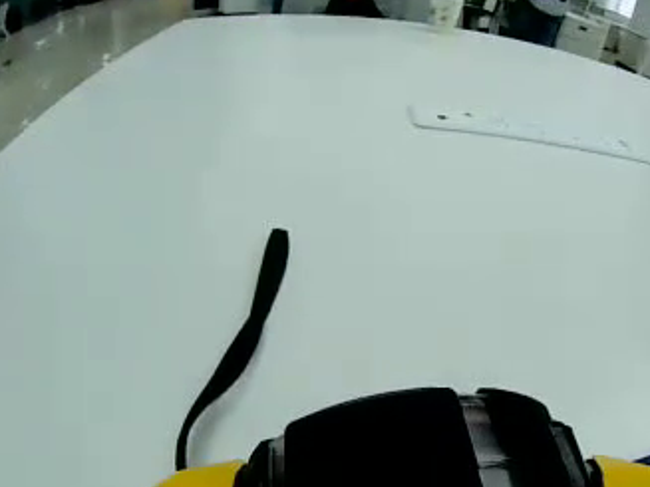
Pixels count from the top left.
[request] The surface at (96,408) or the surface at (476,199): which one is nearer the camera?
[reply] the surface at (96,408)
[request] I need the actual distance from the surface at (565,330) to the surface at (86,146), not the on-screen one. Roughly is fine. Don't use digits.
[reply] forty-four centimetres
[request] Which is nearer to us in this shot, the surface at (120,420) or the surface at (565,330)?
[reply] the surface at (120,420)
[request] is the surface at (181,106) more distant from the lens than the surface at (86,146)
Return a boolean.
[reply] true
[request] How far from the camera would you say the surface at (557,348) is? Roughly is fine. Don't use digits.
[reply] nineteen centimetres
